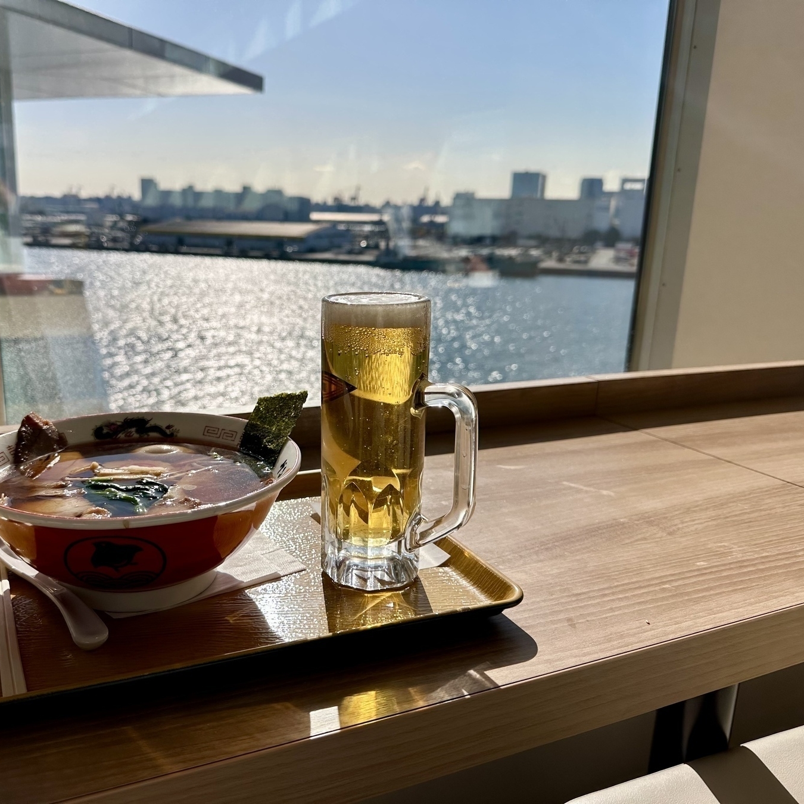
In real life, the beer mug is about 18.5cm long.
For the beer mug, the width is 9.7cm.
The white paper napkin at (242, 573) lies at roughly 65.1cm from the camera.
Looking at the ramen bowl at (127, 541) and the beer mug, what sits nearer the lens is the ramen bowl.
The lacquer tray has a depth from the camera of 59.2cm.
